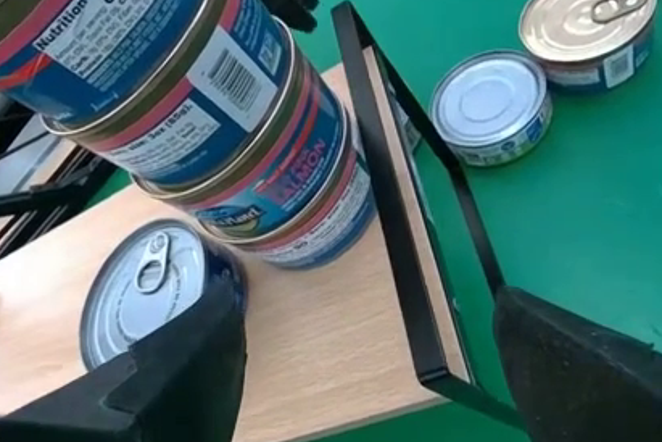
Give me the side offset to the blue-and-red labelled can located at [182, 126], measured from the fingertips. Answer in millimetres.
left by 54 mm
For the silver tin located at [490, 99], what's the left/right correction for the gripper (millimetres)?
right by 112 mm
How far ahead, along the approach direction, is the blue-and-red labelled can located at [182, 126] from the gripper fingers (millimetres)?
66 mm
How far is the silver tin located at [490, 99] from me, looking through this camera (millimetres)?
384 mm
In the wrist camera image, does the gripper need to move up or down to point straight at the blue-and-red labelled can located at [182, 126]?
up
